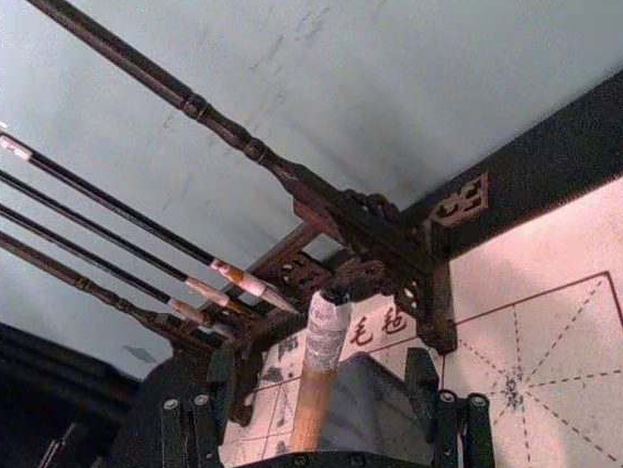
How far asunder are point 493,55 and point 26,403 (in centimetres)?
101.1

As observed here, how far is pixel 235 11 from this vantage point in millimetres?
298

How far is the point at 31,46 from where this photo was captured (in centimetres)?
35.3

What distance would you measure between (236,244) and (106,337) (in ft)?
1.602

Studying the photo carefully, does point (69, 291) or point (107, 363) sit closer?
point (69, 291)

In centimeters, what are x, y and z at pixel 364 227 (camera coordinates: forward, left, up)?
(26.6, -3.2, 0.4)

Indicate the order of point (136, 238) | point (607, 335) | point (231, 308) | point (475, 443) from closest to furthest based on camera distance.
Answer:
point (475, 443) < point (607, 335) < point (231, 308) < point (136, 238)

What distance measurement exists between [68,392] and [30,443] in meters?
0.107

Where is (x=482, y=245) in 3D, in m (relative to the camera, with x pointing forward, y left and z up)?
(0.290, -0.114, -0.008)

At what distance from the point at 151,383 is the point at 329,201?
2.450 ft

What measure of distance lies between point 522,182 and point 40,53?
398 mm

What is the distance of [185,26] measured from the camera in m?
0.313

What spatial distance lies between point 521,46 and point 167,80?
224 mm

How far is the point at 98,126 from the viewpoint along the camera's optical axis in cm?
40.8

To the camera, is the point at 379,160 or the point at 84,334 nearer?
the point at 379,160

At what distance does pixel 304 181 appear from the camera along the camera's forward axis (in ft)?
0.821

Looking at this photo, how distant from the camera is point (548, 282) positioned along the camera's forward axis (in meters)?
0.235

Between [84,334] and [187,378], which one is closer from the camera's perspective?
[187,378]

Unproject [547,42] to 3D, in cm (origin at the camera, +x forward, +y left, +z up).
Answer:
(27.5, -15.1, 12.3)

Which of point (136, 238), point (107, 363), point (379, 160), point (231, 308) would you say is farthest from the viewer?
point (107, 363)

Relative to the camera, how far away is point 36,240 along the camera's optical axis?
61.2 cm

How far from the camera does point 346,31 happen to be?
295 mm

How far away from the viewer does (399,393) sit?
24.9cm
